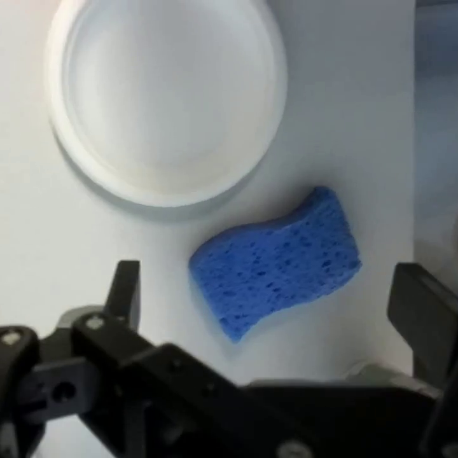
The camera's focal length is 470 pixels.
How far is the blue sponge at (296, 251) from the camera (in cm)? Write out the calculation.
Physical size ≈ 11.2 cm
Edge pixels: (205, 299), (348, 225)
Size in pixels = sqrt((348 - 205)^2 + (299 - 225)^2) = 161 px
Distance from the camera = focal length * physical size / size in pixels = 470 * 11.2 / 161 = 32.7 cm
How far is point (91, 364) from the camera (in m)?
0.108
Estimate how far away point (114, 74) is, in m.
0.285
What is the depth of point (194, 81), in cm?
29.8
